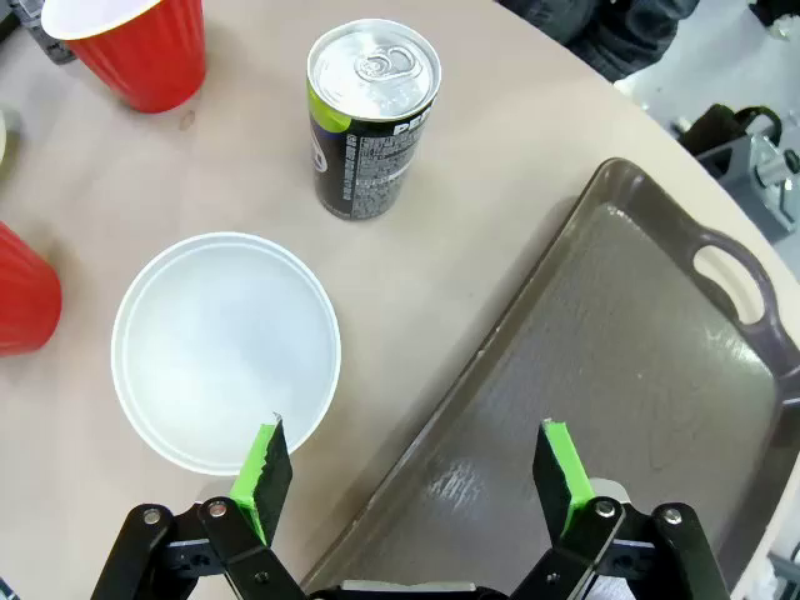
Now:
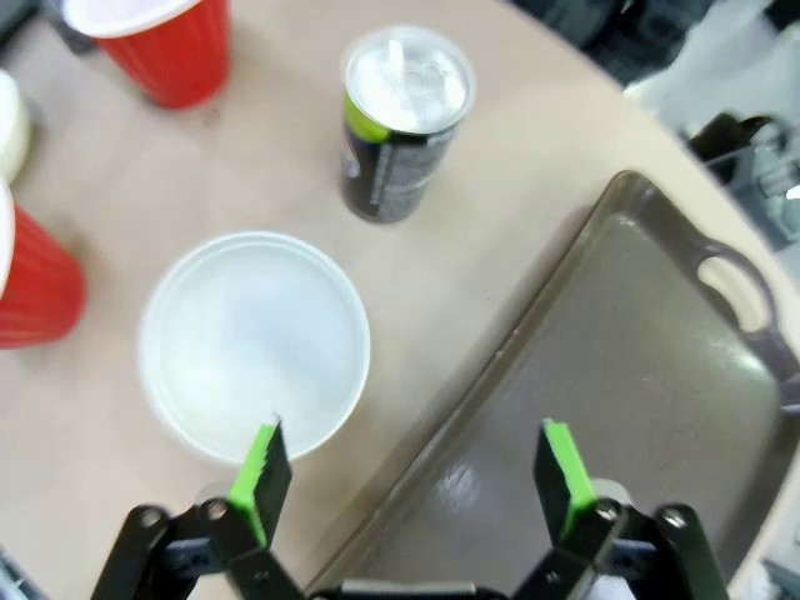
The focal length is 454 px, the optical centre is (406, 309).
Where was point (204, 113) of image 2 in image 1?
[179, 116]
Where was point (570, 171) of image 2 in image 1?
[554, 163]
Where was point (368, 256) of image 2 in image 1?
[344, 255]
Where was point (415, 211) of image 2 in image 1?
[391, 208]
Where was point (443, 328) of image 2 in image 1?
[424, 327]
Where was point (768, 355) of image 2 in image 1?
[767, 348]
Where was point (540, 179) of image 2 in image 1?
[523, 171]
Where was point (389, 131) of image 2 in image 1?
[353, 120]
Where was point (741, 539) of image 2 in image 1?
[746, 539]
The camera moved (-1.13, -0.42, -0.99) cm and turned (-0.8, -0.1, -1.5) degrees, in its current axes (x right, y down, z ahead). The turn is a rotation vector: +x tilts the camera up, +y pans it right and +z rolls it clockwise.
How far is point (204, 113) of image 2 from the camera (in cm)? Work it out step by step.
Same point in image 1: (179, 116)
Lens distortion: too large to triangulate
Depth ≈ 26.6 cm
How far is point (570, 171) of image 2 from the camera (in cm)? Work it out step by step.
Same point in image 1: (554, 163)
Lens distortion: too large to triangulate
Depth ≈ 29.6 cm
